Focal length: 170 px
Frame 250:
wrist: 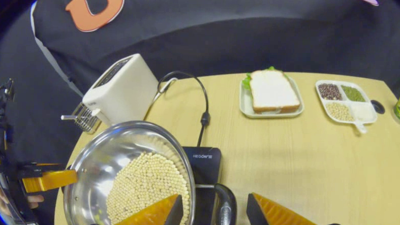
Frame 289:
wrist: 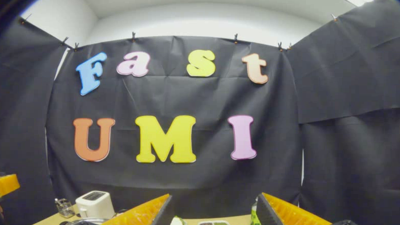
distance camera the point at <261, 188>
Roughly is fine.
Approximately 97 centimeters.
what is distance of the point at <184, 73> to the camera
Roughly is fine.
It's about 114 centimeters away.
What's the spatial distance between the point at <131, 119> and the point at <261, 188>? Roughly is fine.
roughly 103 centimeters
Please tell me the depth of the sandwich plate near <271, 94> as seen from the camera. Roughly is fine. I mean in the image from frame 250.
Depth: 35 centimeters.
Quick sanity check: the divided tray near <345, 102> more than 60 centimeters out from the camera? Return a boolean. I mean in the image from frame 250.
false
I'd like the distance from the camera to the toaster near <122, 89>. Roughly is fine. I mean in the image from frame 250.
38 centimeters.
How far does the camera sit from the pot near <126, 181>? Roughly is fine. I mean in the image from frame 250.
Approximately 24 centimeters.
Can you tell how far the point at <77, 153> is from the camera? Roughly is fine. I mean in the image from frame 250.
About 43 centimeters.
